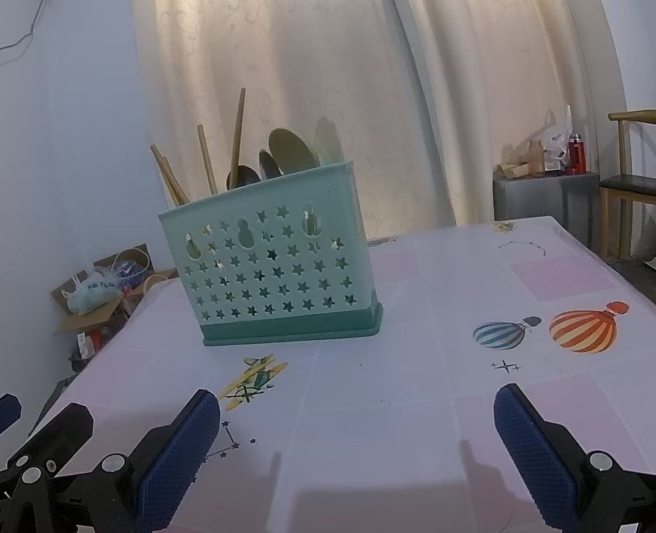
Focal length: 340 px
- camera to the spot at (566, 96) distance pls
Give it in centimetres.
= 125.4
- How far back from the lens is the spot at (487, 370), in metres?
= 0.203
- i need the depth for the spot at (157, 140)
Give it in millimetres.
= 1274
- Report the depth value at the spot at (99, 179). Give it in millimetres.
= 1296
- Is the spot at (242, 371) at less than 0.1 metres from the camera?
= No.
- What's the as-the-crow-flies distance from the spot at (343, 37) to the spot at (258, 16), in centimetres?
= 41.9
